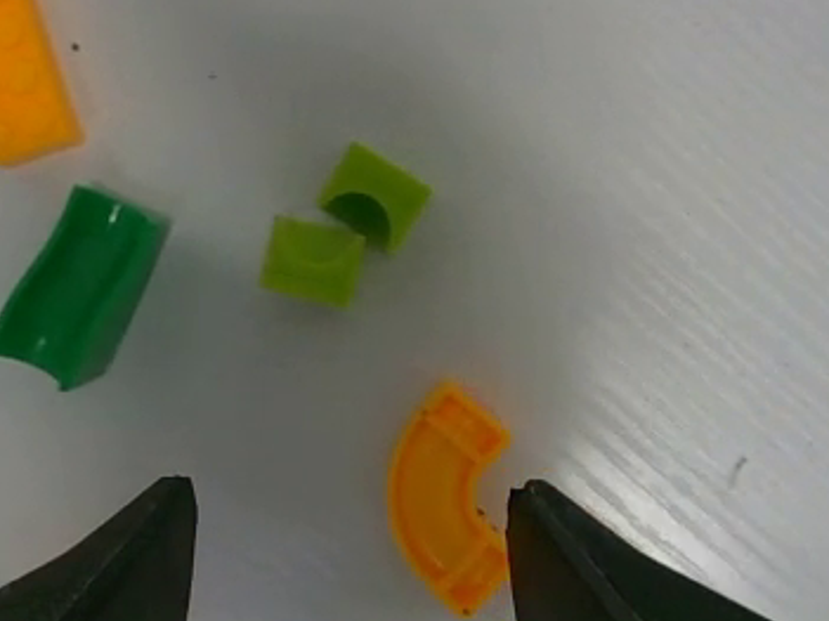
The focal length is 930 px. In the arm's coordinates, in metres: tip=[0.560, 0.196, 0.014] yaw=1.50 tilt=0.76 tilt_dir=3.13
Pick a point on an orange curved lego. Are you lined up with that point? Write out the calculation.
Orange curved lego: pixel (452, 438)
Spot straight below the gripper: (357, 464)
Error right in the picture ~ 0.018 m
Error up in the picture ~ 0.006 m
Picture right, in the arm's axes = (cos(yaw), sin(yaw)) = (cos(1.50), sin(1.50)) = (0.071, 0.997)
Picture up, in the arm's axes = (-sin(yaw), cos(yaw)) = (-0.997, 0.071)
Move = error right * picture right + error up * picture up = 0.018 * (0.071, 0.997) + 0.006 * (-0.997, 0.071) = (-0.005, 0.018) m
New position = tip + move = (0.560, 0.196) + (-0.005, 0.018) = (0.555, 0.214) m
Distance to move = sqrt((-0.005)**2 + 0.018**2) = 0.019 m
Lined up (within 0.02 m)? 0.019 < 0.02, so yes
